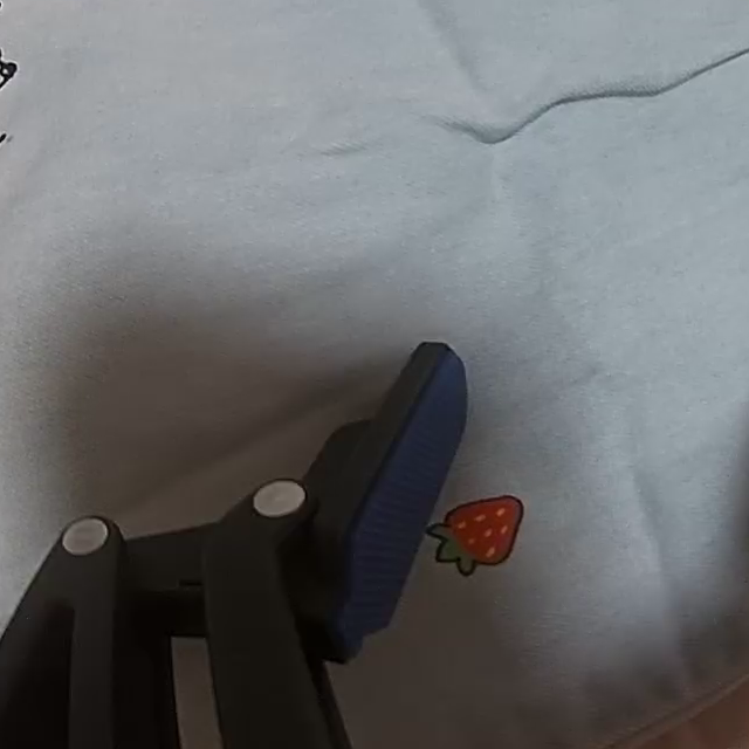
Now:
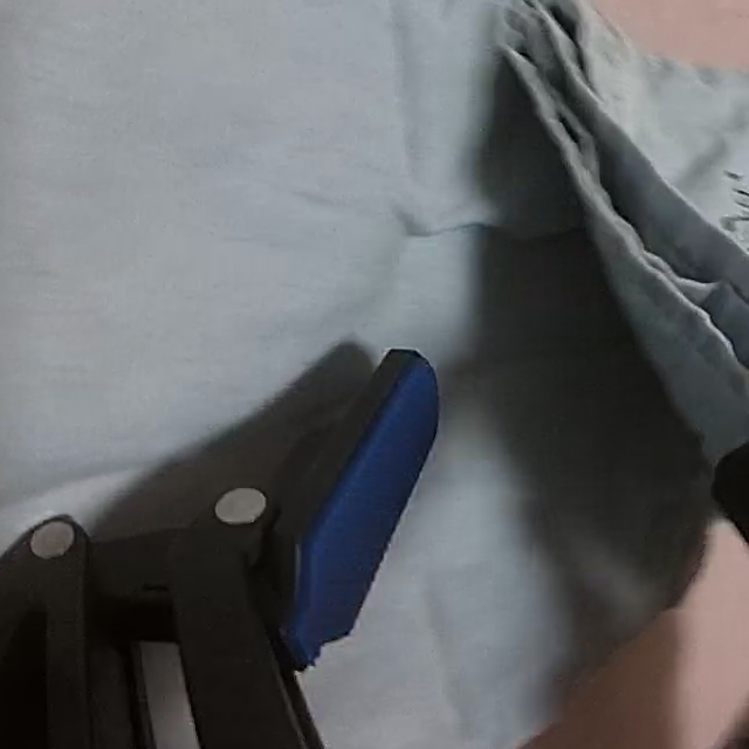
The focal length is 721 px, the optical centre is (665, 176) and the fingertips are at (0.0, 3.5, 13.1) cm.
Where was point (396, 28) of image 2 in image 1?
out of view
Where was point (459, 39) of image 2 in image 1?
out of view
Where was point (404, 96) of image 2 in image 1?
[441, 28]
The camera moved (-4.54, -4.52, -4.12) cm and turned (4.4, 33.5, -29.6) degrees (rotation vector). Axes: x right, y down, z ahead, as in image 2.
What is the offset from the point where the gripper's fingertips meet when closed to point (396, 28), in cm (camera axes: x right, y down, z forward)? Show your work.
In image 1: out of view, so can't triangulate
Depth ≈ 14.6 cm
Right of the camera ≈ -5.8 cm
Down from the camera ≈ -3.2 cm
Offset = (right, down, depth) - fingertips = (-5.8, -3.2, 14.6) - (0.0, 3.5, 13.1) = (-5.8, -6.7, 1.5) cm
Is that point where the fingertips would close? no
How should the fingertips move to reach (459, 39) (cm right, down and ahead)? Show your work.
In image 1: out of view, so can't triangulate
Depth ≈ 16.7 cm
Right of the camera ≈ -5.0 cm
Down from the camera ≈ -3.3 cm
Offset = (right, down, depth) - fingertips = (-5.0, -3.3, 16.7) - (0.0, 3.5, 13.1) = (-5.0, -6.8, 3.6) cm
Is that point where the fingertips would close? no
